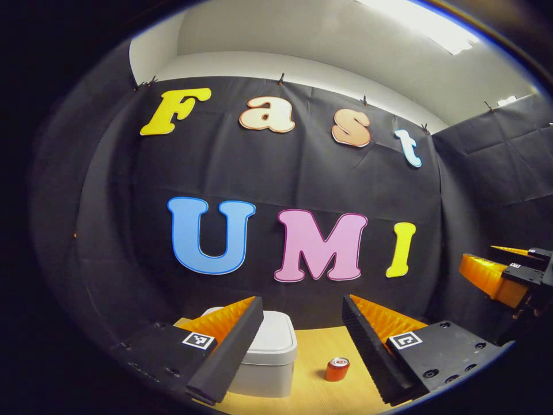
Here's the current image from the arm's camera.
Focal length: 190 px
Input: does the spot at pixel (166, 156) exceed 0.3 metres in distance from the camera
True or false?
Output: True.
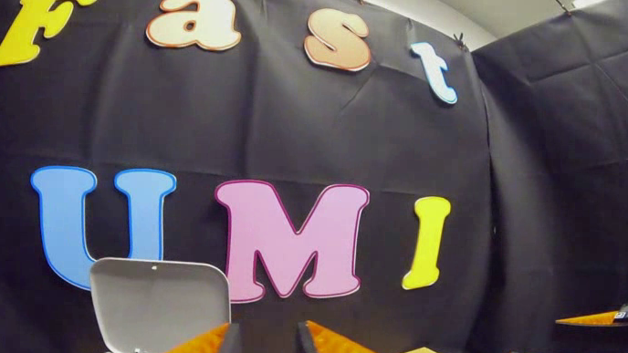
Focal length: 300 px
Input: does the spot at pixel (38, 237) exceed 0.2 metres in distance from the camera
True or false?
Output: True.
